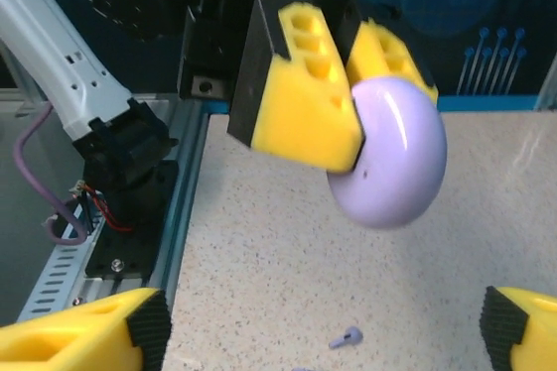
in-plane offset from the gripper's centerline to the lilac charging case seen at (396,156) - 2.0 centimetres to the right and 2.6 centimetres up
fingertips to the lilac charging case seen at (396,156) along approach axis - 2.9 centimetres
